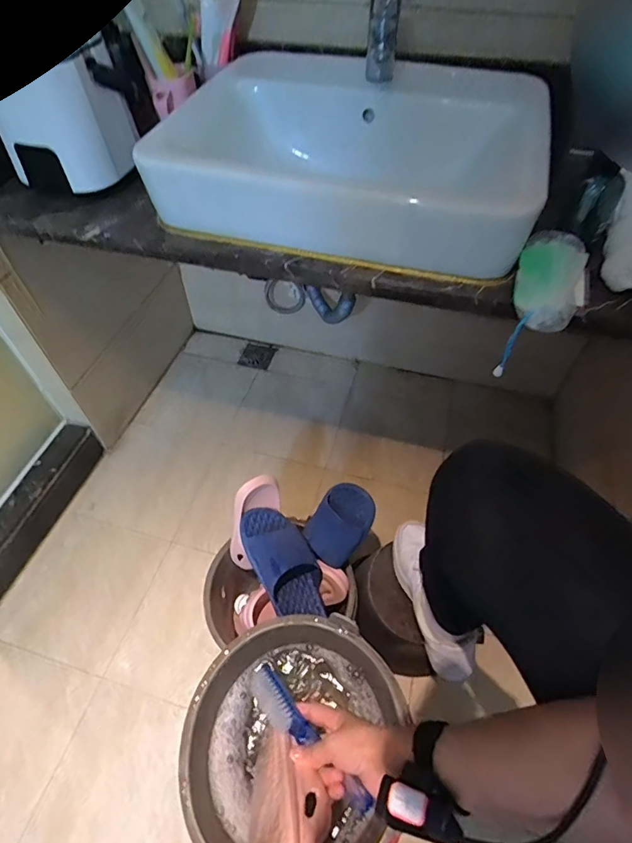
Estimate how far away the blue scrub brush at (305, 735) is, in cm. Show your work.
Edges: (253, 671), (364, 815)
Real span across the view: about 21.0 cm
Span in pixels = sqrt((364 - 253)^2 + (815 - 671)^2) = 182 px
Focal length: about 450 px
Distance = focal length * real span / span in pixels = 450 * 21.0 / 182 = 51.9 cm
